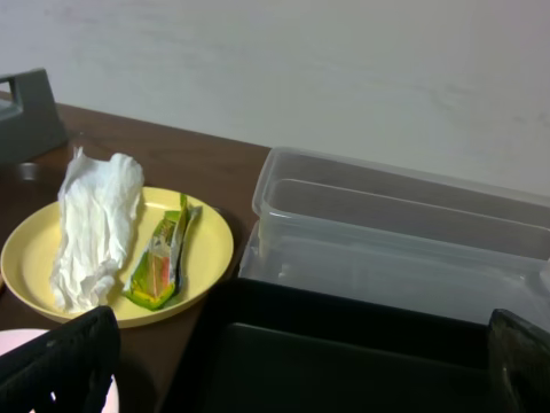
The gripper tips — how far from the yellow plate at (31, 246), in inches? Number only.
Answer:
12.7
